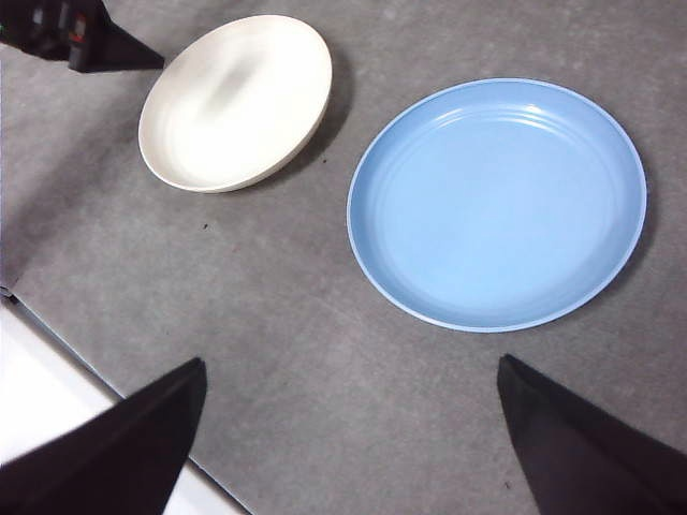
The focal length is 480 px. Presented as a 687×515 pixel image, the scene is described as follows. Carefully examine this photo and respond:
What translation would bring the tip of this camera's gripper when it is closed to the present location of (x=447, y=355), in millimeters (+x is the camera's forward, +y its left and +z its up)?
(206, -64, -38)

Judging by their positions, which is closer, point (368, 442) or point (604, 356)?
point (604, 356)

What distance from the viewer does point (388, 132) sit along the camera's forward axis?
0.381 m

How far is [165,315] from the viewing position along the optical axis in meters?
0.411

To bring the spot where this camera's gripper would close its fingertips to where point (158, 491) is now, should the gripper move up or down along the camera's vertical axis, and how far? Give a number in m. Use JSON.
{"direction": "down", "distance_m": 0.018}

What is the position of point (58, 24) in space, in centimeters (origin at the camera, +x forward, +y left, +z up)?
(35.8, 21.7, 17.2)

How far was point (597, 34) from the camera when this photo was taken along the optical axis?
39.2 centimetres

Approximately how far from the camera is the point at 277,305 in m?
0.383

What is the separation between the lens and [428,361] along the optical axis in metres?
0.331

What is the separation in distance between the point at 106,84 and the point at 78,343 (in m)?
0.314

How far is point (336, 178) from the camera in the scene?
0.414 m

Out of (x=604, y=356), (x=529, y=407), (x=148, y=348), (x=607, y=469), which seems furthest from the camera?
(x=148, y=348)

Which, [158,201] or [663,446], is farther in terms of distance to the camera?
[158,201]

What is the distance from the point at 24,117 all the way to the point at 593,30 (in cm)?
62.5

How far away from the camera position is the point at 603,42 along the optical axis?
1.272ft

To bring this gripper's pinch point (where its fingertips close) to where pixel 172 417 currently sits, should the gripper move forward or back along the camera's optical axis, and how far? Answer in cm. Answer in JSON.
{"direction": "back", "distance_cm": 2.0}

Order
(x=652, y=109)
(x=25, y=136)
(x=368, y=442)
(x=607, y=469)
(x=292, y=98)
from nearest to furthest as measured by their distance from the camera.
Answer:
(x=607, y=469) → (x=368, y=442) → (x=652, y=109) → (x=292, y=98) → (x=25, y=136)

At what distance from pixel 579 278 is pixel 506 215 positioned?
6.8cm

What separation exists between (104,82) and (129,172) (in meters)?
0.152

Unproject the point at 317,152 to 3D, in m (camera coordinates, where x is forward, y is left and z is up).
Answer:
(0.431, 0.031, 0.092)

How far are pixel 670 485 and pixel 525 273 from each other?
0.273 m

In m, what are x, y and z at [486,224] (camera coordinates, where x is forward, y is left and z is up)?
(0.352, -0.098, 0.023)

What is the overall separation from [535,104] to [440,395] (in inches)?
8.88

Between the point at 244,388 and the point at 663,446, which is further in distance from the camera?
the point at 244,388

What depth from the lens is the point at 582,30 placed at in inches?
15.68

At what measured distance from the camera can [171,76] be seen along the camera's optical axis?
19.66 inches

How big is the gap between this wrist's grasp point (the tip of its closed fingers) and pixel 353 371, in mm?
226
